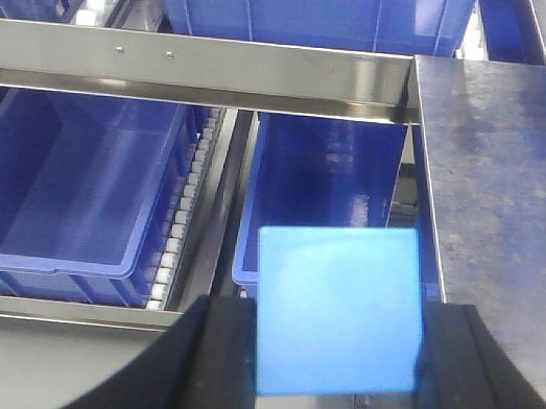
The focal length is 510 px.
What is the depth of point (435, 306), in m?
0.131
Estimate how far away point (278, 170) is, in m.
1.164
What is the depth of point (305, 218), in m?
1.096
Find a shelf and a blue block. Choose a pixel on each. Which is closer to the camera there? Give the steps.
Shelf: pixel (210, 68), depth ~ 57.5 cm
Blue block: pixel (339, 311), depth ~ 10.7 cm
Comparison: 10.7 < 57.5
Closer to the camera: blue block
